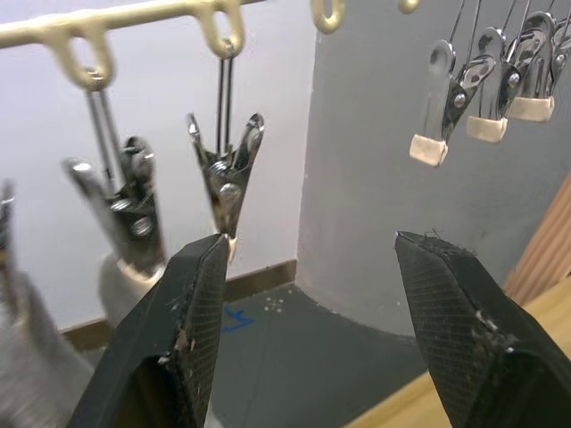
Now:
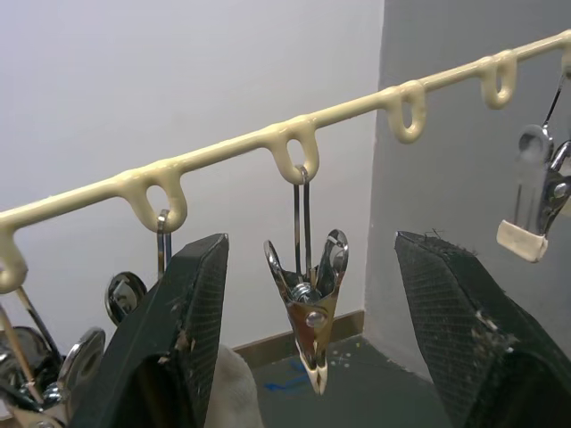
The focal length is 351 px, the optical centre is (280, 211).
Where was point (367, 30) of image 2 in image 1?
out of view
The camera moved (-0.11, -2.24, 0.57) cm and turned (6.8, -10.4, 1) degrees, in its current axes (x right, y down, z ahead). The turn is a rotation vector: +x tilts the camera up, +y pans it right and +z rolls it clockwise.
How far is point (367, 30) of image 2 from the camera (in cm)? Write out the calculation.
Same point in image 1: out of view, so can't triangulate
Estimated depth ≈ 83.4 cm
